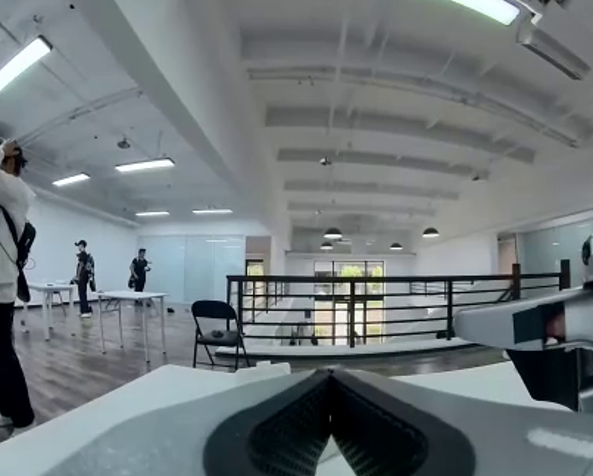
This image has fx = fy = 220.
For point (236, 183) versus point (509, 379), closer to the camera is point (509, 379).
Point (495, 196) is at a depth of 4.12m.
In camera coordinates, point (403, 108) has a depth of 2.89m.
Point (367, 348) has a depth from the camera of 2.40m.
